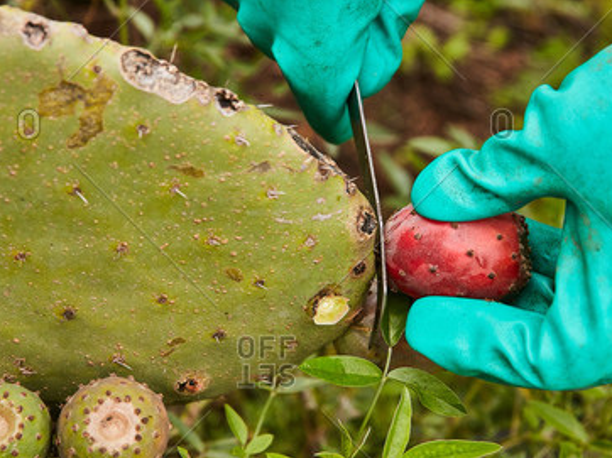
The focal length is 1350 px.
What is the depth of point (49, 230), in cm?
52.4
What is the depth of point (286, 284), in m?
0.539
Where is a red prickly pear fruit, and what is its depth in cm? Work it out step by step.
Position in the image: (457, 256)
Edge pixels: (386, 252), (530, 261)
Span in pixels = √((530 − 386)² + (261 − 252)²) = 144 px
True span ≈ 5.7 cm
Depth = focal length × true span ÷ span in pixels = 1350 × 5.7 ÷ 144 = 53.4 cm
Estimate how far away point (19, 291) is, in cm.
53.5
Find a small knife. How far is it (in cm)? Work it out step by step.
Position in the image: (372, 196)
Edge pixels: (355, 85), (376, 332)
Span in pixels = √((376 − 355)² + (332 − 85)²) = 248 px
True span ≈ 10.2 cm
Depth = focal length × true span ÷ span in pixels = 1350 × 10.2 ÷ 248 = 55.5 cm
